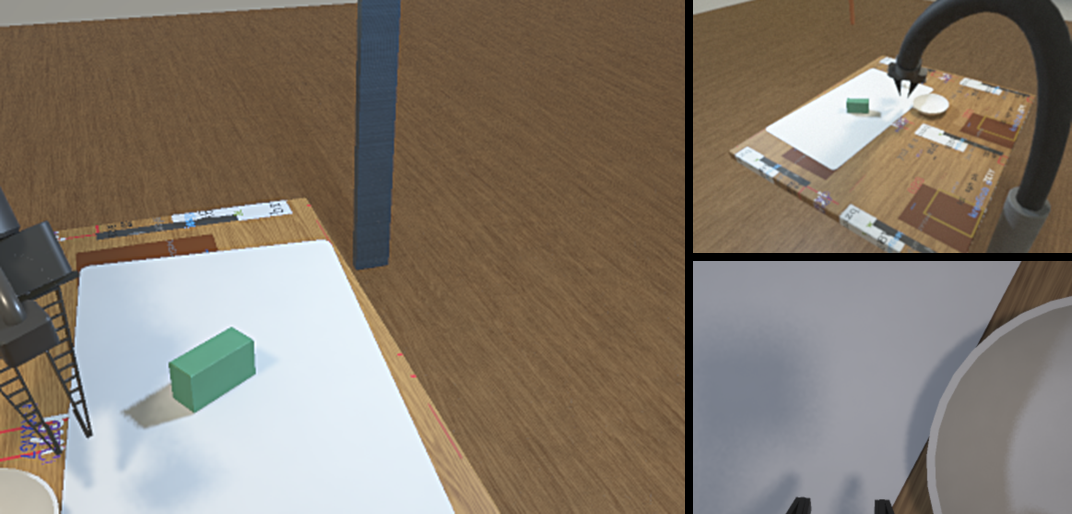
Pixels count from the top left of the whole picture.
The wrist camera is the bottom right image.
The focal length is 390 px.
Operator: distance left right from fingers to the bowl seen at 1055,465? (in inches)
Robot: From here, 3.3 in to the right.
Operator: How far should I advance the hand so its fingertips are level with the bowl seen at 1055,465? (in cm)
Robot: Roughly 3.6 cm ahead of the tips.
